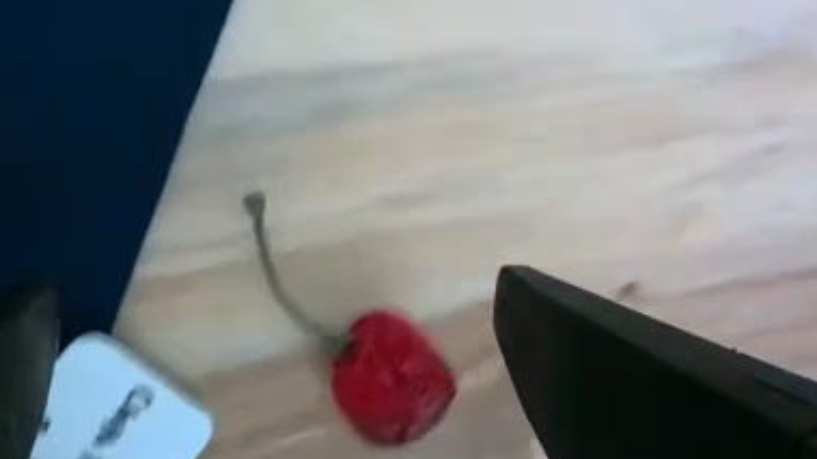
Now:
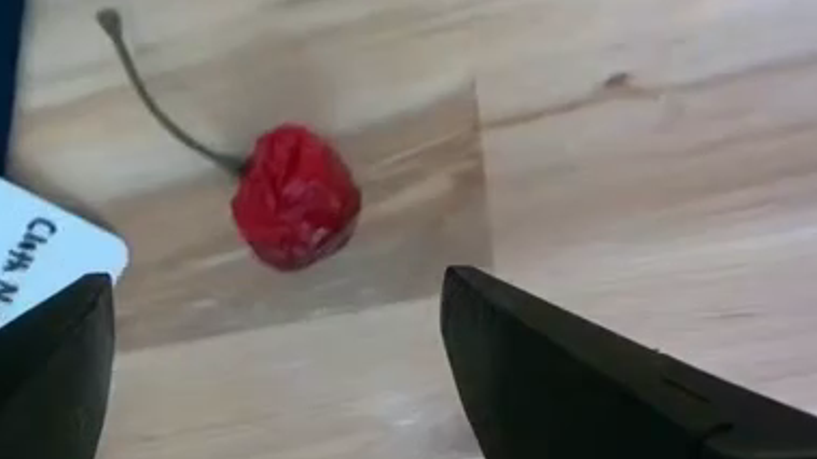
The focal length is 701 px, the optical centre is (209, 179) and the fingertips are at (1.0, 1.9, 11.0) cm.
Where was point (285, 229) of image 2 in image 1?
[391, 403]
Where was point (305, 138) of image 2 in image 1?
[400, 321]
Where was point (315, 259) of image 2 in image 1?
[417, 434]
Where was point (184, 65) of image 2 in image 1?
[299, 248]
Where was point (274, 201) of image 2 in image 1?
[381, 375]
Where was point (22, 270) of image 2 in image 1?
[110, 445]
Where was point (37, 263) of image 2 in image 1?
[125, 437]
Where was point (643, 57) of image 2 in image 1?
[649, 269]
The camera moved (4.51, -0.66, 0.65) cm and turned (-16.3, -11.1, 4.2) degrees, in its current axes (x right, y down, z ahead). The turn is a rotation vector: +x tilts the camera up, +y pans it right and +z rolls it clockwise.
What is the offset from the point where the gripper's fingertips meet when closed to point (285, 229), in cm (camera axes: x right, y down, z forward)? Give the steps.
In image 1: (391, 403)
Lens distortion: small
With the camera's turn undone = (391, 403) rotated by (16.3, 11.1, -4.2) degrees = (543, 185)
Parallax in x = 543 - 285 = 258 px
Pixels from centre = 543 - 209 = 334 px
Depth = (focal length * move right - pixels from centre * move ahead) / parallax = (701 * 4.51 - 334 * 0.65) / 258 = (3161.51 - 217.1) / 258 = 2944.41 / 258 = 11.4 cm
Right of the camera = (x - centre x) * depth / focal length = (285 - 209) * 11.4 / 701 = 1.2 cm
Down from the camera = (y - centre y) * depth / focal length = (229 - 179) * 11.4 / 701 = 0.8 cm
Offset = (right, down, depth) - fingertips = (1.2, 0.8, 11.4) - (1.0, 1.9, 11.0) = (0.2, -1.1, 0.4) cm
Would the fingertips close on that exact spot? maybe
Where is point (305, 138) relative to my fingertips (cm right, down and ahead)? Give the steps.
In image 1: (400, 321)
Lens distortion: small
With the camera's turn undone = (400, 321) rotated by (16.3, 11.1, -4.2) degrees = (556, 102)
Parallax in x = 556 - 305 = 251 px
Pixels from centre = 556 - 209 = 347 px
Depth = (focal length * move right - pixels from centre * move ahead) / parallax = (701 * 4.51 - 347 * 0.65) / 251 = (3161.51 - 225.55) / 251 = 2935.96 / 251 = 11.7 cm
Right of the camera = (x - centre x) * depth / focal length = (305 - 209) * 11.7 / 701 = 1.6 cm
Down from the camera = (y - centre y) * depth / focal length = (138 - 179) * 11.7 / 701 = -0.7 cm
Offset = (right, down, depth) - fingertips = (1.6, -0.7, 11.7) - (1.0, 1.9, 11.0) = (0.6, -2.6, 0.7) cm
Would the fingertips close on that exact spot? no
